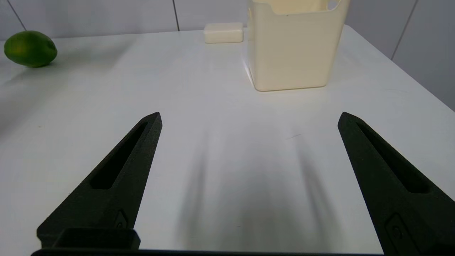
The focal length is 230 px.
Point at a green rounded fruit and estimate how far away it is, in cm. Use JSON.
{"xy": [30, 48], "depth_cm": 41.9}
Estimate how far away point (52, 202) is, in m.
0.227
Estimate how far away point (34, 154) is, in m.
0.278
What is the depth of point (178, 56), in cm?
48.8
